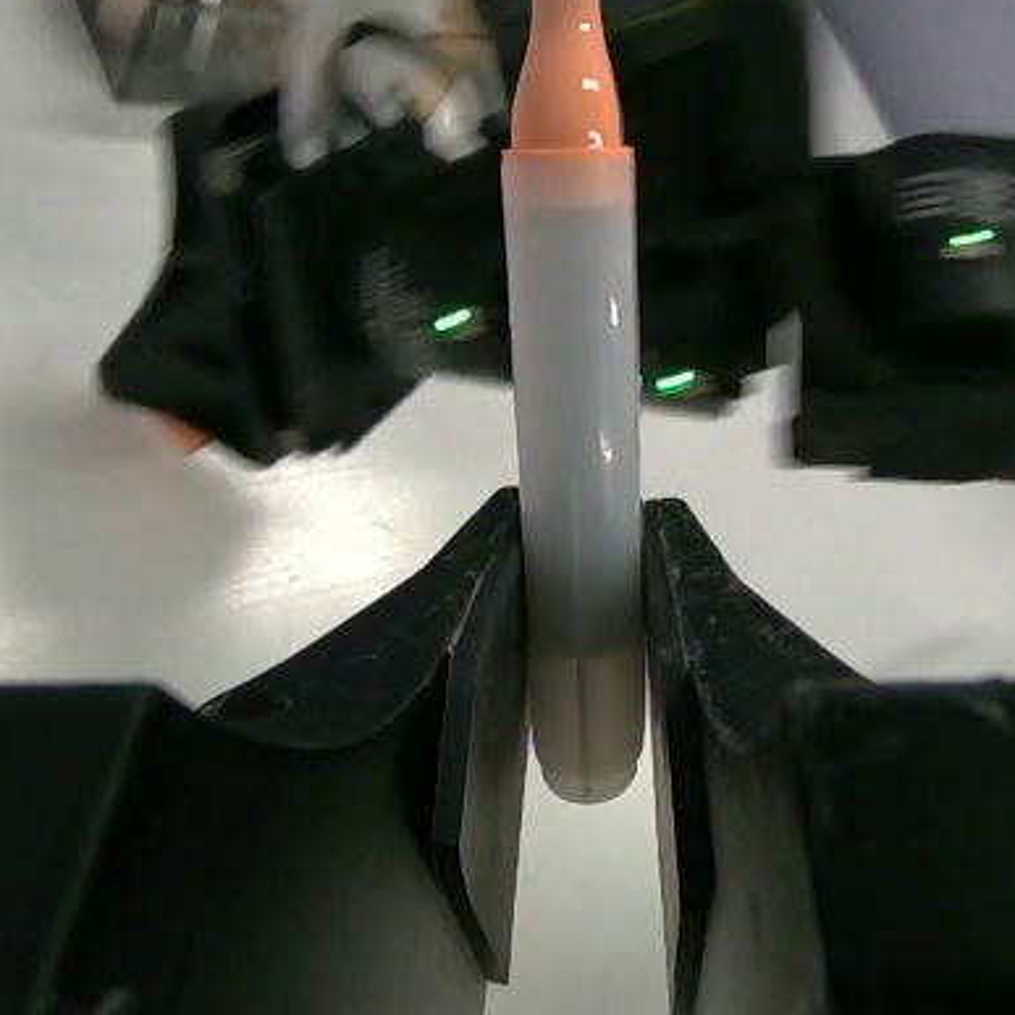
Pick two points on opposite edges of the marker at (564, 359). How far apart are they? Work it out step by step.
Physical span ≈ 1.4 cm
Opposite edges: (513, 361), (637, 357)
Span in the image = √((637 - 513)² + (361 - 357)²) = 124 px
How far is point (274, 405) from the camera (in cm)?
28.3
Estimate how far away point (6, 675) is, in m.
0.297
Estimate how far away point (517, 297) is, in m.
0.113
